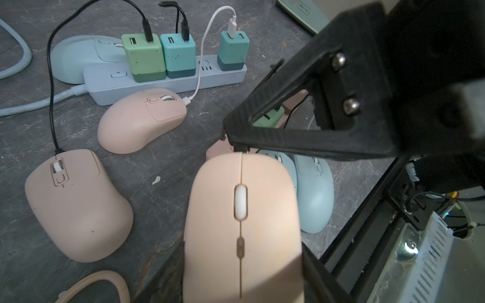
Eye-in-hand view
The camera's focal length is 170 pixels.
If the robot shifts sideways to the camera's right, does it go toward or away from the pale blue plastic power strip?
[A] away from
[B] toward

A

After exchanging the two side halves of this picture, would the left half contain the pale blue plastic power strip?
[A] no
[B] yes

A

